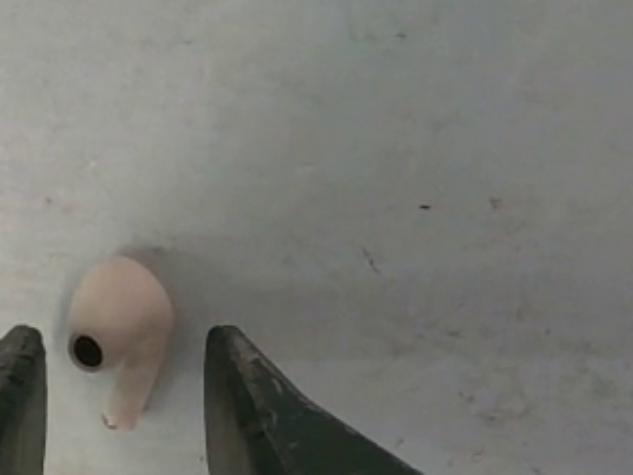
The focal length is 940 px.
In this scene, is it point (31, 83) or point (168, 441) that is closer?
point (31, 83)

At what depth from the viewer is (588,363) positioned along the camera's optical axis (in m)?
0.154

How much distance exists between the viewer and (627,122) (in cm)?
14.0

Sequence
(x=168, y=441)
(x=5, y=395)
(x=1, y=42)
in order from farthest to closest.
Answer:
(x=168, y=441) > (x=1, y=42) > (x=5, y=395)

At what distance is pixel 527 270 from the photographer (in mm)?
149

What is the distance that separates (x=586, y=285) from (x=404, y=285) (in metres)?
0.026

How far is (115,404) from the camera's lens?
155 millimetres

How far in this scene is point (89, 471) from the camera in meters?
0.163

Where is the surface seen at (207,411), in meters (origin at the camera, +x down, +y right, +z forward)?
(0.029, -0.018, 0.154)

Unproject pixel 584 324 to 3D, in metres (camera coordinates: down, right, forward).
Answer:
(0.013, 0.039, 0.152)

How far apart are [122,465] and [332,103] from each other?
0.074 m

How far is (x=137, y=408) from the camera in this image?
15.5 centimetres

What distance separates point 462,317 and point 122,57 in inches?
2.58

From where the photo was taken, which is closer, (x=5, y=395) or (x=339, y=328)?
(x=5, y=395)

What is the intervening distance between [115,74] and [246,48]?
20 mm

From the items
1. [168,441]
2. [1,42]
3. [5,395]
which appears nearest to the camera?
[5,395]

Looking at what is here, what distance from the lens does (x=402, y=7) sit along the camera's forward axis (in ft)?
0.438

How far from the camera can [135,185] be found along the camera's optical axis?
0.468 ft

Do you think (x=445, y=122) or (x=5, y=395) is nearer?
(x=5, y=395)

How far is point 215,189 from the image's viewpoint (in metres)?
0.143

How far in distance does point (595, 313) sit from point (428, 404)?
2.9 cm

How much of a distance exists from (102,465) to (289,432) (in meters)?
0.074

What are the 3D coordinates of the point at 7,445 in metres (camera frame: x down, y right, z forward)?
(0.026, -0.038, 0.111)
